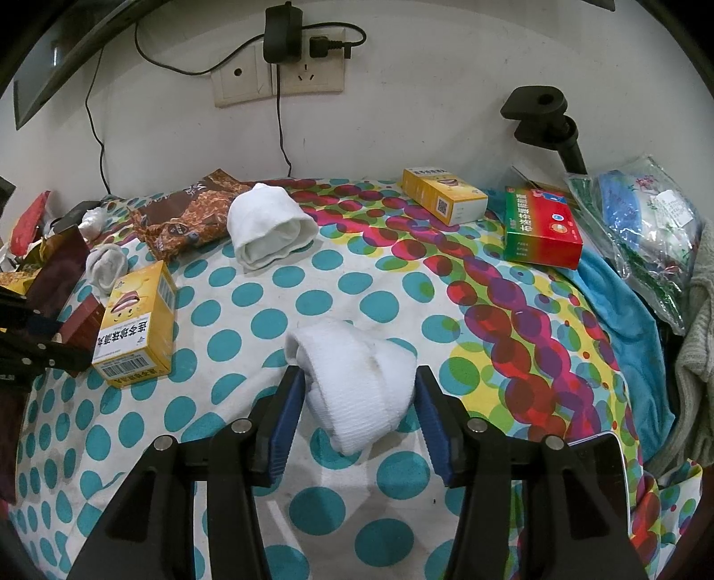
Next: depth of point column 268, row 147 minus depth of point column 144, row 269.
A. 13.9 centimetres
B. 6.7 centimetres
C. 3.3 centimetres
A. 13.9 centimetres
What's the range from the camera to point column 491, row 386?
A. 13.7 centimetres
B. 27.9 centimetres
C. 3.3 centimetres
D. 6.7 centimetres
A. 13.7 centimetres
Along the viewing direction, how far away is point column 328, row 92?
A. 13.7 centimetres
B. 24.7 centimetres
B. 24.7 centimetres
How far away does point column 461, row 201 sit from the point where this was shot?
A. 23.2 centimetres
B. 12.5 centimetres
A. 23.2 centimetres
Give me the depth of point column 237, row 422.
A. 7.5 centimetres
B. 1.7 centimetres
C. 2.7 centimetres
D. 4.5 centimetres
A. 7.5 centimetres
Tell me the distance from the viewpoint to point column 406, row 434.
A. 12.1 centimetres
B. 17.8 centimetres
A. 12.1 centimetres
